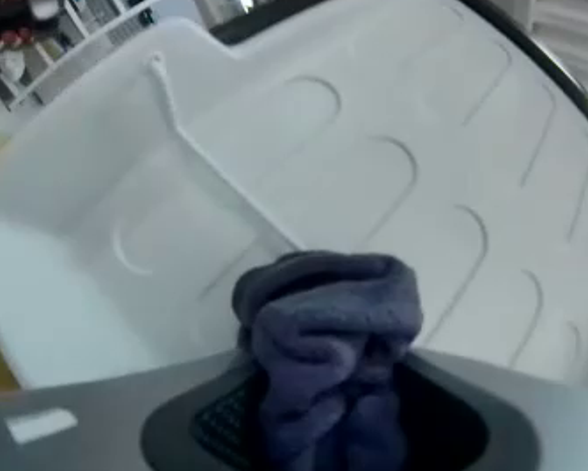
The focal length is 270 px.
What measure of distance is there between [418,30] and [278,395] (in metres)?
0.25

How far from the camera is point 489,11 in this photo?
0.514ft

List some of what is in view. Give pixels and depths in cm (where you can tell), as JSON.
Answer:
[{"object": "cloth", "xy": [328, 362], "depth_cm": 8.1}, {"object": "white door liner", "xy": [355, 167]}]

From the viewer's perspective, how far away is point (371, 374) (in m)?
0.09

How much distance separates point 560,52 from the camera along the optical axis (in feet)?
3.12

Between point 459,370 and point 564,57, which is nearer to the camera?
point 459,370

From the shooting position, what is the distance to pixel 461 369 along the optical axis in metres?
0.07

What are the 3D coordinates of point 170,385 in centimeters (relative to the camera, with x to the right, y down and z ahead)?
(-3.8, 4.5, 7.5)

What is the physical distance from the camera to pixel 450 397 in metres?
0.07

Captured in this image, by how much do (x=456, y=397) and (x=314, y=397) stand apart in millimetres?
45

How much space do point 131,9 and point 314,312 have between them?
333.1 cm

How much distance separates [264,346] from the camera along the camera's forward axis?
8.7 centimetres

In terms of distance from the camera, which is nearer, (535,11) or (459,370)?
(459,370)

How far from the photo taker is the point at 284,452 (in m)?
0.09

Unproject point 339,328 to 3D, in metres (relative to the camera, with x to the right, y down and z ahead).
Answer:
(0.014, 0.030, 0.081)

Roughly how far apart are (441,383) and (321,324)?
43 millimetres

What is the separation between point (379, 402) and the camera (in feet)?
0.28
